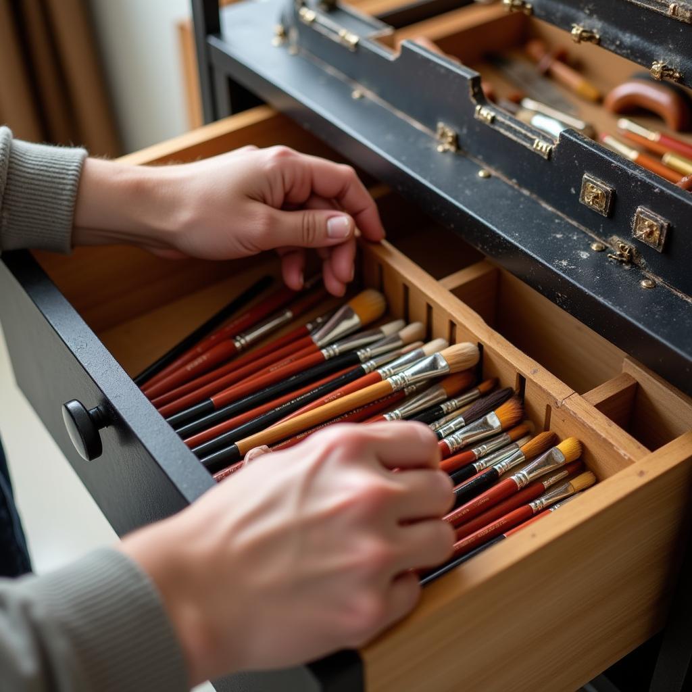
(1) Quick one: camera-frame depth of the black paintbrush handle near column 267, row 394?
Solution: ~88.7 cm
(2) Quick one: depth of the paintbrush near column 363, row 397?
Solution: ~86.7 cm
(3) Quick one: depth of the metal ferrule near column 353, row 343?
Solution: ~92.0 cm
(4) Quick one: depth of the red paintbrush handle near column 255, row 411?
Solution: ~87.4 cm
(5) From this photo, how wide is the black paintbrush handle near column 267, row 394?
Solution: ~0.9 cm
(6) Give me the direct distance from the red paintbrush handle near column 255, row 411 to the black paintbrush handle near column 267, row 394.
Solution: ~1.8 cm
